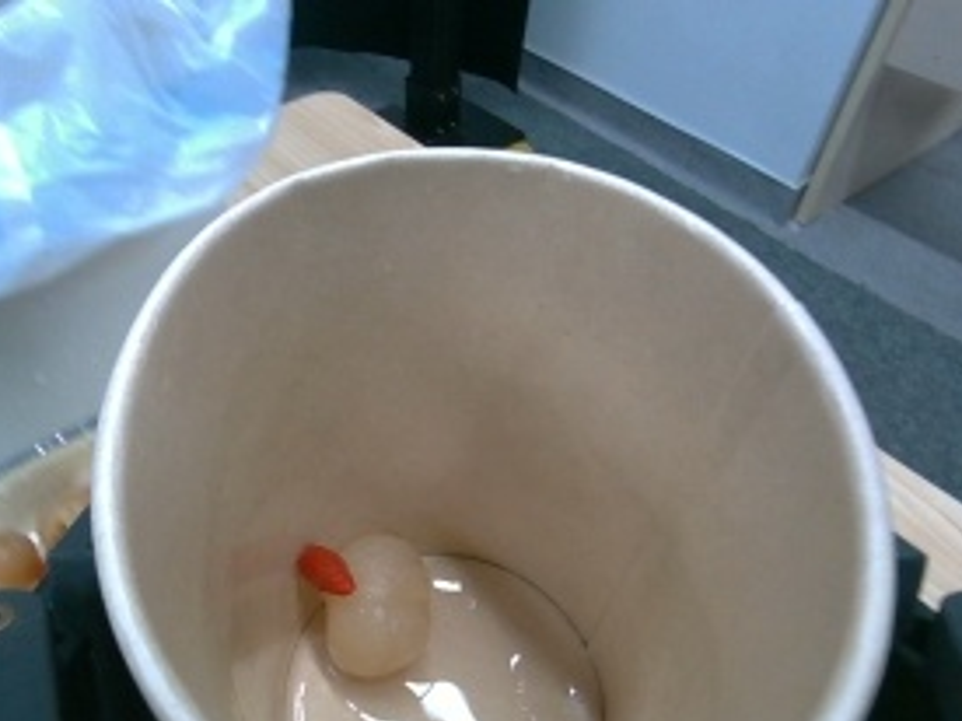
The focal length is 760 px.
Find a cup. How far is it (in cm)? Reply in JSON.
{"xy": [463, 358], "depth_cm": 12.6}
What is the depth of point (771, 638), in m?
0.080
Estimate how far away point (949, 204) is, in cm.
152.6
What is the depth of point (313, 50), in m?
1.871
